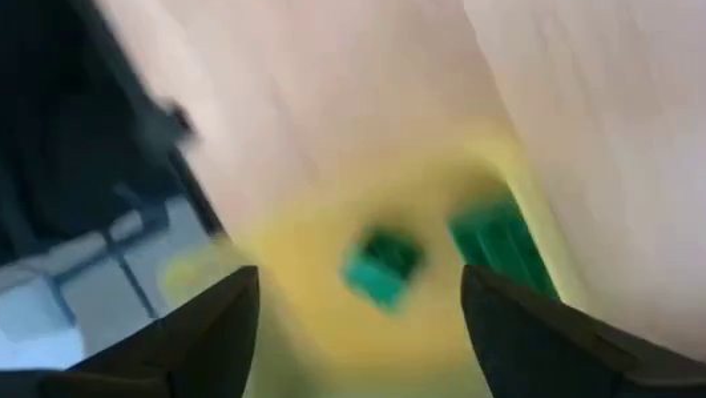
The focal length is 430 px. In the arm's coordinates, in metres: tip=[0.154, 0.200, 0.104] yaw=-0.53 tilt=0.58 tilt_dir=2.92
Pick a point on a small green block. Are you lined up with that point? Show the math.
Small green block: at (384, 260)
Where the gripper would land: (472, 148)
Offset right in the image ~ -0.028 m
Offset up in the image ~ -0.061 m
Image right, in the arm's axes = (cos(yaw), sin(yaw)) = (cos(-0.53), sin(-0.53)) = (0.863, -0.506)
Image up, in the arm's axes = (-sin(yaw), cos(yaw)) = (0.506, 0.863)
Move = offset right * image right + offset up * image up = -0.028 * (0.863, -0.506) + (-0.061) * (0.506, 0.863) = (-0.055, -0.038) m
Target = tip + move = (0.154, 0.200) + (-0.055, -0.038) = (0.099, 0.162) m
Length of the move = sqrt((-0.055)**2 + (-0.038)**2) = 0.067 m
Lined up (within 0.02 m)? 0.067 >= 0.02, so no
